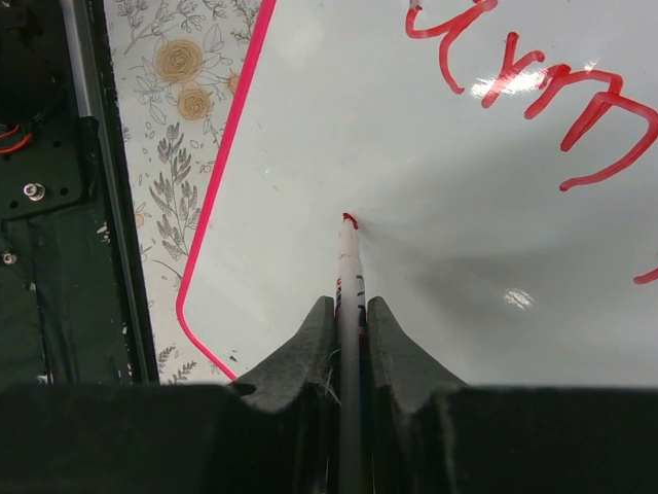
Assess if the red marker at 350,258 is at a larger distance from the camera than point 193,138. no
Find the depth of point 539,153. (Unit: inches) 5.6 in
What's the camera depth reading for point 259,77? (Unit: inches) 7.2 in
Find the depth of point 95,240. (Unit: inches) 13.8 in
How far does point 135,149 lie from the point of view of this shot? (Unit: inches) 14.3 in
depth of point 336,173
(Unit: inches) 7.3 in
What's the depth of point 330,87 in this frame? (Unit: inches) 6.7 in
